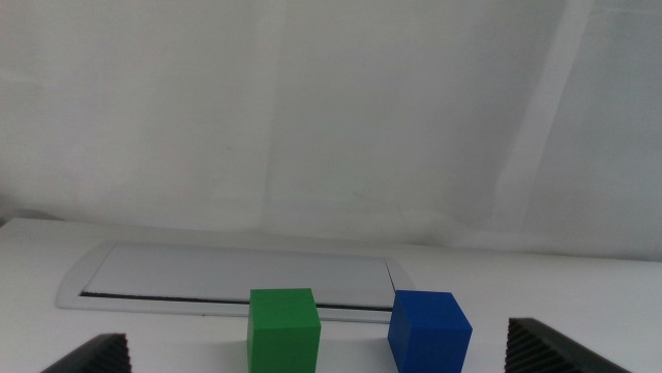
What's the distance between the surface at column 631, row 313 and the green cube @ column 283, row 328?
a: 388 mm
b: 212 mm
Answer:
a: 388 mm
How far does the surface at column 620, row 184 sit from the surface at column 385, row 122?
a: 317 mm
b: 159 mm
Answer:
a: 317 mm
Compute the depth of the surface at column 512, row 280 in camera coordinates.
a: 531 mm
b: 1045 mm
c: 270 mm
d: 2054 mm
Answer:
a: 531 mm
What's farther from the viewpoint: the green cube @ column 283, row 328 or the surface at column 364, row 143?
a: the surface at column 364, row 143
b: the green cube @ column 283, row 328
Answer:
a: the surface at column 364, row 143
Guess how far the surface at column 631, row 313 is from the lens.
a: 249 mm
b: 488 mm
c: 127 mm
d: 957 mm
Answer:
b: 488 mm
